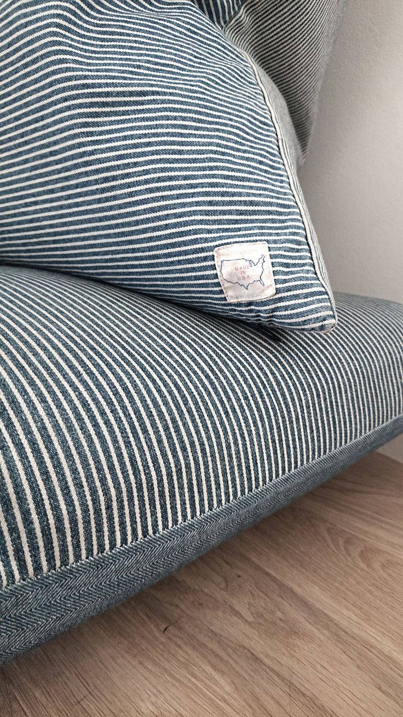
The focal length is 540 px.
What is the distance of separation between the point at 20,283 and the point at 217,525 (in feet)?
0.86

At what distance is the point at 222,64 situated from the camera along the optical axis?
1.61 ft

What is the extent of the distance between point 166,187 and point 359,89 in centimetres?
62

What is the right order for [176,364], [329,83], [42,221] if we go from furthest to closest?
[329,83], [42,221], [176,364]

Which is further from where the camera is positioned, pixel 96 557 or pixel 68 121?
pixel 68 121

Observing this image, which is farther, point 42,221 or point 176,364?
point 42,221

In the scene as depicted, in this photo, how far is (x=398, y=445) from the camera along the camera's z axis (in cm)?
87

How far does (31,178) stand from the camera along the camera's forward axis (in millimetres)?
496

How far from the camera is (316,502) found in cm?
64

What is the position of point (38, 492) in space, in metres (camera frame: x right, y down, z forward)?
(-0.09, 0.08, 0.30)

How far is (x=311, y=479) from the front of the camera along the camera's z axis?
0.50m

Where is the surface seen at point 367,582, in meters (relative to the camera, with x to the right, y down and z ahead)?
(0.16, 0.21, 0.51)

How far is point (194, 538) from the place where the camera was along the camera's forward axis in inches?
15.4

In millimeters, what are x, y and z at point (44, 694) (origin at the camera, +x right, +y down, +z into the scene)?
(-112, 239, 385)

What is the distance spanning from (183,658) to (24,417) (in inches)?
9.5

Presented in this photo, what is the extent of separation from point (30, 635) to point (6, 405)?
0.48 ft

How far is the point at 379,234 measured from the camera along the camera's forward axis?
0.89 m

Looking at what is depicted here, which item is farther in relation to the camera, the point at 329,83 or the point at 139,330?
the point at 329,83

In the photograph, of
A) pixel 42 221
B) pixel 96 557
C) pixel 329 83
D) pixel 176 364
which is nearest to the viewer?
pixel 96 557

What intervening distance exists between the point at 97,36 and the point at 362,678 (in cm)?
56

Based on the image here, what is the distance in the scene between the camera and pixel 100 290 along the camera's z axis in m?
0.48

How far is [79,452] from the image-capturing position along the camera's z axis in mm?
324

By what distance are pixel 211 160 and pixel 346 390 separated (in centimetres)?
24
